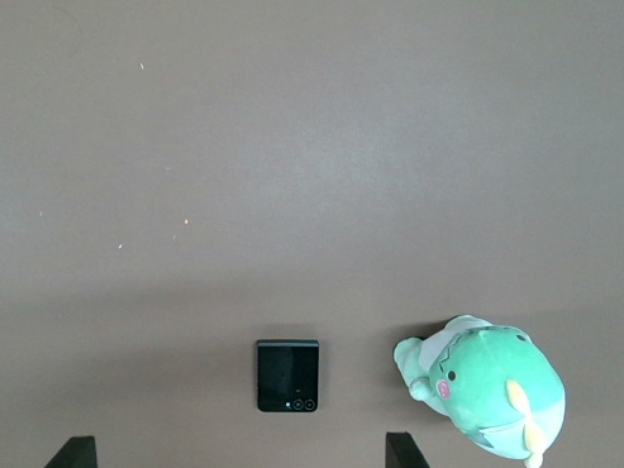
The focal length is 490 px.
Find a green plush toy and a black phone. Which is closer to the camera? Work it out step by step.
Green plush toy: at (477, 371), depth ≈ 40.1 cm
Black phone: at (286, 363), depth ≈ 56.3 cm
Compare the depths: 40.1 < 56.3
Answer: green plush toy
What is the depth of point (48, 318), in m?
0.573
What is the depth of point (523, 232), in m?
0.555
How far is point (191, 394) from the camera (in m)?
0.581
